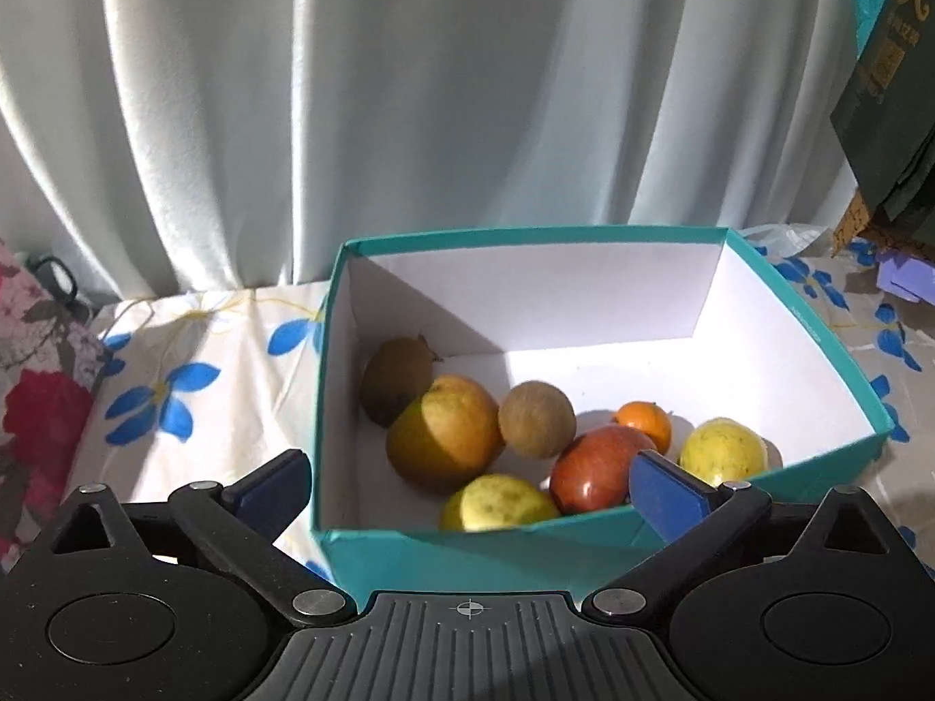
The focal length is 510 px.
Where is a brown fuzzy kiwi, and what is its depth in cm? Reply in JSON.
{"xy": [396, 379], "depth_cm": 32.9}
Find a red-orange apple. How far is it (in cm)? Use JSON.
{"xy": [597, 471], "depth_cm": 24.5}
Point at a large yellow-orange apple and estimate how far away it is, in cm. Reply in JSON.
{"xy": [445, 441], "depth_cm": 25.7}
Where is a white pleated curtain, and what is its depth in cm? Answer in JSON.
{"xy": [399, 73], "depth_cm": 36.0}
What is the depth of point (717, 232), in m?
0.343
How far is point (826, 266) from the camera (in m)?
0.515
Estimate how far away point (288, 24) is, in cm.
31.5
